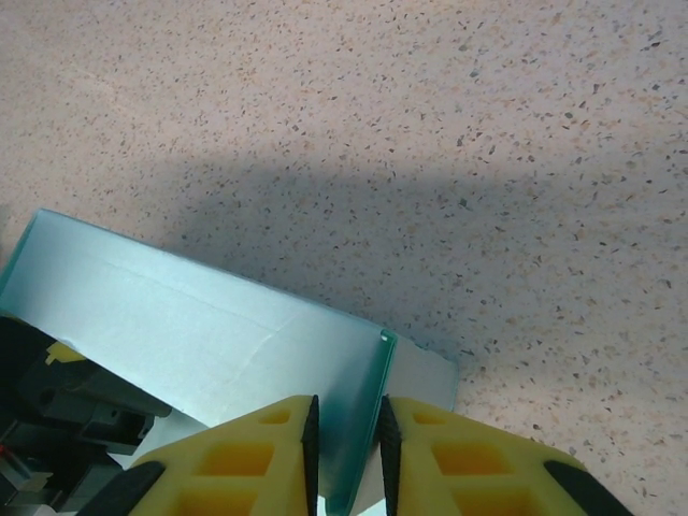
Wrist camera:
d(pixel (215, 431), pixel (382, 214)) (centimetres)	15.6
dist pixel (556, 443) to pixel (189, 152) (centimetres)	26.5
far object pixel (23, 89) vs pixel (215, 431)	pixel (23, 89)
